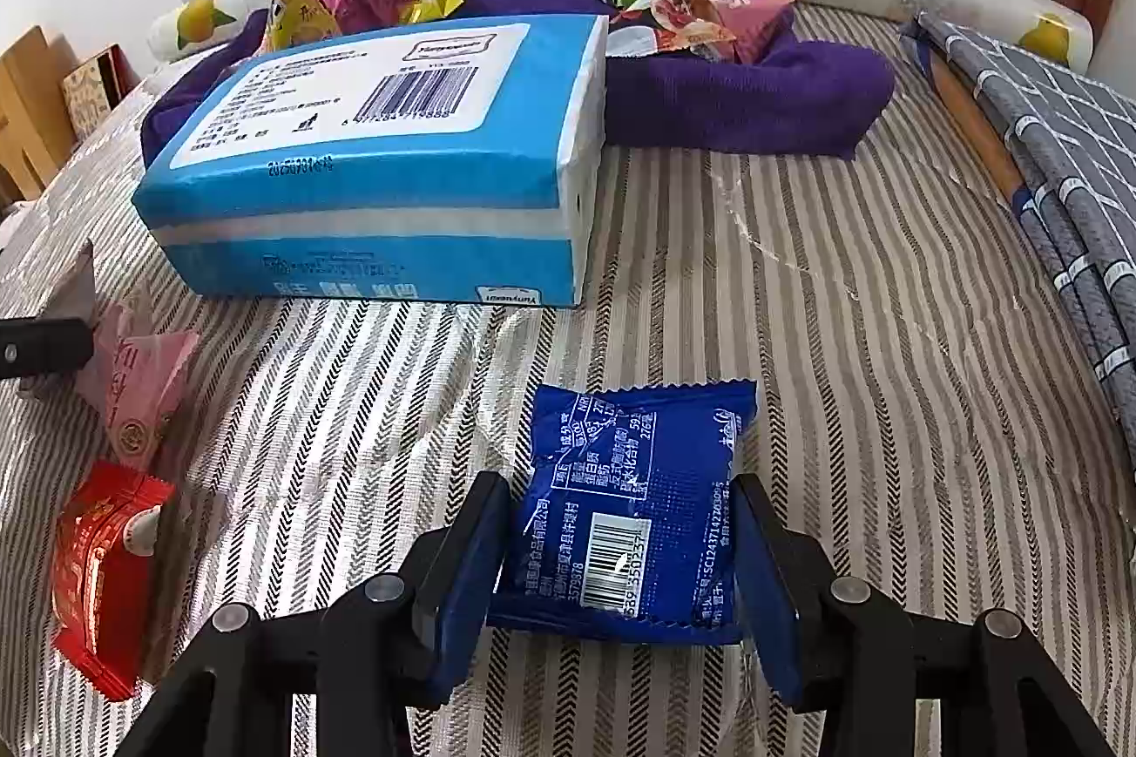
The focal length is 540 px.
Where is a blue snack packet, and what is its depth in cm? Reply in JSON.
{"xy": [634, 505], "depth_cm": 10.6}
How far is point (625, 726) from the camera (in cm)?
9.6
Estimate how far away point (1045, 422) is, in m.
0.135
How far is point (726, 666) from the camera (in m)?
0.104
